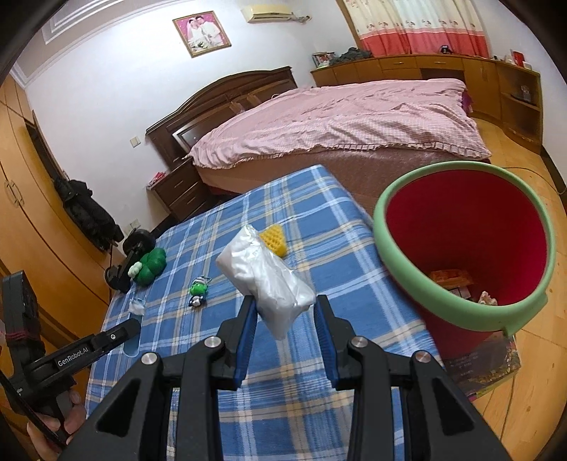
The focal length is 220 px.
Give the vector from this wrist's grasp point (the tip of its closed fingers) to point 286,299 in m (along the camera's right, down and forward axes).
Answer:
(0.000, -0.010, -0.023)

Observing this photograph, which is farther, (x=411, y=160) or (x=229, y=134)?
(x=229, y=134)

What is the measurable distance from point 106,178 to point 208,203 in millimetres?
1059

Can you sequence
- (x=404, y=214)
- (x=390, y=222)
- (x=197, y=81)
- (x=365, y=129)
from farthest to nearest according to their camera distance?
1. (x=197, y=81)
2. (x=365, y=129)
3. (x=404, y=214)
4. (x=390, y=222)

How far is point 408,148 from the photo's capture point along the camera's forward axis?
543 mm

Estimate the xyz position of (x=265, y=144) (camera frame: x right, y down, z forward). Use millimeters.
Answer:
(-97, -527, 1037)

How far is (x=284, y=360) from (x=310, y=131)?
0.918 m

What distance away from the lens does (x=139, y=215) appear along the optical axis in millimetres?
1758

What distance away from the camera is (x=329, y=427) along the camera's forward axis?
0.121 m

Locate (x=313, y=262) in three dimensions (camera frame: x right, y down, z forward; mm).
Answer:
(34, 18, 253)

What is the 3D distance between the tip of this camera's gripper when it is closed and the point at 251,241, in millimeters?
45

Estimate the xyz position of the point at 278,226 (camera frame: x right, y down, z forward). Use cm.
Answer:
(-0.8, -2.9, 30.2)

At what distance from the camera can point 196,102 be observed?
68.90 inches

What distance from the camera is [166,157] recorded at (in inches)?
69.82

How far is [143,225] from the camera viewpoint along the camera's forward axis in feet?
5.950

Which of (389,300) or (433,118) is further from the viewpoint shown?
(433,118)

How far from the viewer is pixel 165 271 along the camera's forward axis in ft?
1.244

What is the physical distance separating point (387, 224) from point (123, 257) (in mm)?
2109

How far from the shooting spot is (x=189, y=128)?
1760 mm

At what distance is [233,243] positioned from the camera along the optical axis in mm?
134

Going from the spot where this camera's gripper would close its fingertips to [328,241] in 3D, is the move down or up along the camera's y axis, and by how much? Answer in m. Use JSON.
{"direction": "up", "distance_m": 0.043}

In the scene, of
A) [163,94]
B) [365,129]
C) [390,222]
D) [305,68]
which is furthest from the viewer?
[305,68]

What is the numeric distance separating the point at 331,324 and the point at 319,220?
0.228 metres

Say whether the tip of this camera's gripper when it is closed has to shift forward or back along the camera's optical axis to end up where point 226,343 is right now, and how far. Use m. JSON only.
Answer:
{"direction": "back", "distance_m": 0.052}

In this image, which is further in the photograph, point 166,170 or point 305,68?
point 305,68

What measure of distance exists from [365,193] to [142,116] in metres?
2.074

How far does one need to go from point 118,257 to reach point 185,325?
1.767 meters
